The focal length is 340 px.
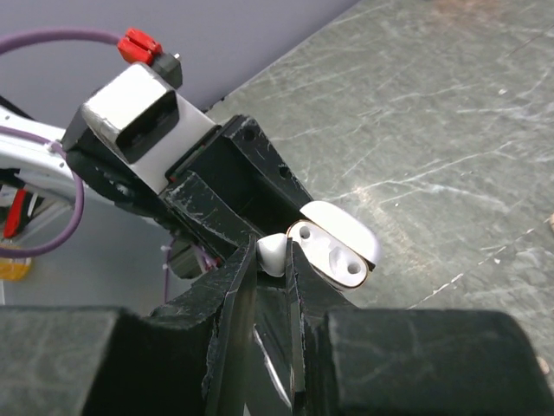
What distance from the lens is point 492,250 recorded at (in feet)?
1.41

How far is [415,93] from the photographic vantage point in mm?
547

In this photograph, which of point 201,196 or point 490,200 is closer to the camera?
point 201,196

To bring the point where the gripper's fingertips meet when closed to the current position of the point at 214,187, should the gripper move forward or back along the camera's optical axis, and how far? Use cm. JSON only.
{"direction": "forward", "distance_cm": 6.9}

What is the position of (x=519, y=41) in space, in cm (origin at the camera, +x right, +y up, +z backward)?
(36.7, 25.5, -52.2)

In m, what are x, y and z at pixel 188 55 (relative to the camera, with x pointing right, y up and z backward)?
(-0.173, 0.274, -0.615)

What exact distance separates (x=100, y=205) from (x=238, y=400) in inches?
27.03

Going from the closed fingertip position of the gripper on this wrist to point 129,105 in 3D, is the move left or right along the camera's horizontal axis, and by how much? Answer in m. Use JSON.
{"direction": "left", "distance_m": 0.069}

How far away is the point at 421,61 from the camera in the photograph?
0.56 meters

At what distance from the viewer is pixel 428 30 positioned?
583 mm

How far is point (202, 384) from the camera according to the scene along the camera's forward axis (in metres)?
0.06

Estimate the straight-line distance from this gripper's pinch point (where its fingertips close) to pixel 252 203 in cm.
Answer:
9.3

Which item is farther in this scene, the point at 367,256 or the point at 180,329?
the point at 367,256

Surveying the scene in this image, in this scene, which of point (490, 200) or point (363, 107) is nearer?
point (490, 200)

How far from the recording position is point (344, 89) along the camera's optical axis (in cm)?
59.4

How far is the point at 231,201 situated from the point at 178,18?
0.47 metres

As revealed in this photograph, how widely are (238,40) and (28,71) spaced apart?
34.8 cm

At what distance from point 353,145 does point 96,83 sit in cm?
44.9

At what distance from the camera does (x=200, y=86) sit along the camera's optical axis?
0.68 meters

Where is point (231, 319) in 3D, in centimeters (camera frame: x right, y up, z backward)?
(-1.1, -2.5, -7.5)

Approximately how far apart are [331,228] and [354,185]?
334 mm

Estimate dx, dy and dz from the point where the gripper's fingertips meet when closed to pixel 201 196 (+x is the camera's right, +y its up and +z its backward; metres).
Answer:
(-0.042, 0.024, -0.049)

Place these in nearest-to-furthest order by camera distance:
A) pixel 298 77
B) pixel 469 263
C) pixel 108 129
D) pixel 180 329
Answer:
1. pixel 180 329
2. pixel 108 129
3. pixel 469 263
4. pixel 298 77

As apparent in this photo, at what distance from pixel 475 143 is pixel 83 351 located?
551 millimetres

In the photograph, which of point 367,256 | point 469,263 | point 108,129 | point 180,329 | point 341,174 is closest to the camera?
point 180,329

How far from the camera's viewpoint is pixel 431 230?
18.14 inches

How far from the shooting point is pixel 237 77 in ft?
2.31
